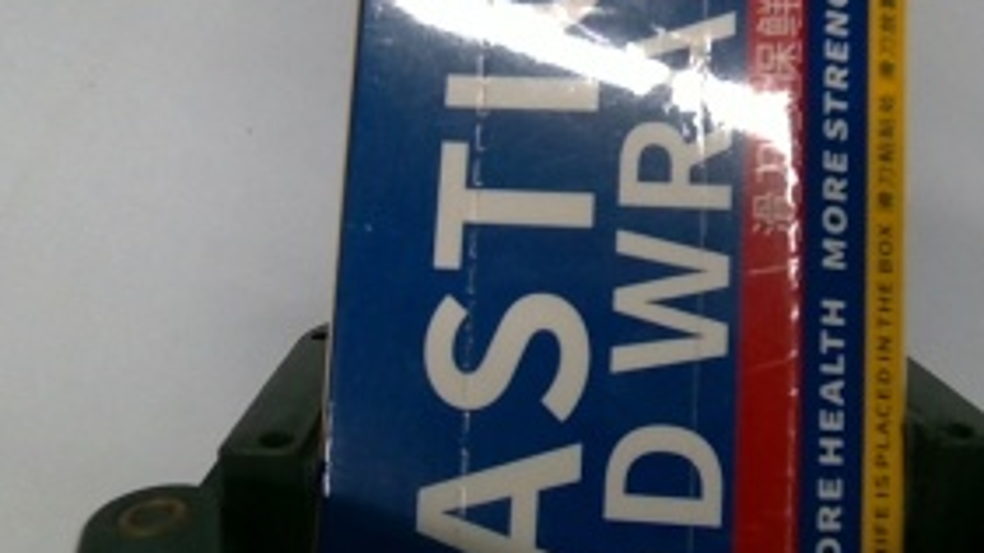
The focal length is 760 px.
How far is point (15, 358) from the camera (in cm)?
12.0
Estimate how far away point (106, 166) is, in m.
0.123
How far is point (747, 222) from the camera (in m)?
0.057
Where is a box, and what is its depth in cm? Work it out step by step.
Pixel: (607, 547)
Opposite edges: (336, 313), (900, 316)
Apparent size = √((900 - 336)² + (316 - 313)²) = 564 px
Physical size ≈ 4.2 cm
Depth = focal length × physical size / apparent size = 760 × 4.2 / 564 = 5.7 cm
